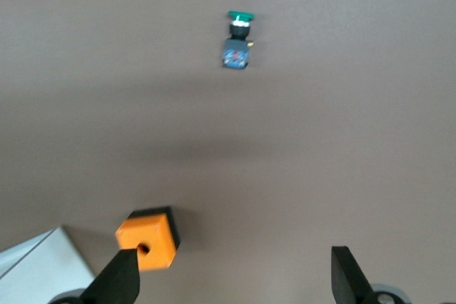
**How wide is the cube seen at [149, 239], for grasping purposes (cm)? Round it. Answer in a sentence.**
The cube seen at [149, 239] has a width of 10 centimetres.

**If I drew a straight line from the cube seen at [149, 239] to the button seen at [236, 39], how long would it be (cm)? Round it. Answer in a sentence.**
The actual distance between the cube seen at [149, 239] and the button seen at [236, 39] is close to 34 centimetres.

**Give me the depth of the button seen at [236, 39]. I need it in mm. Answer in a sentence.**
The button seen at [236, 39] sits 479 millimetres from the camera.

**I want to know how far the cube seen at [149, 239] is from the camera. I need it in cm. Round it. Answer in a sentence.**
Relative to the camera, the cube seen at [149, 239] sits at a depth of 52 centimetres.

